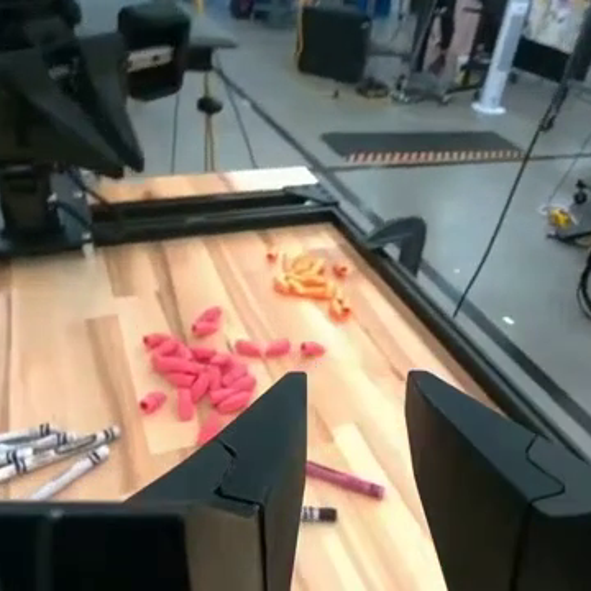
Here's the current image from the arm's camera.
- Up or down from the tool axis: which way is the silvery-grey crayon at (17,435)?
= down
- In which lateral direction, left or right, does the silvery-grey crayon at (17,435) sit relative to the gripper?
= left
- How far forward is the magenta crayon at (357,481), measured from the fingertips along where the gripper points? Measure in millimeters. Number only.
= 219
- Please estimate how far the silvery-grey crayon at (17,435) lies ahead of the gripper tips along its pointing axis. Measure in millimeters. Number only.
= 230
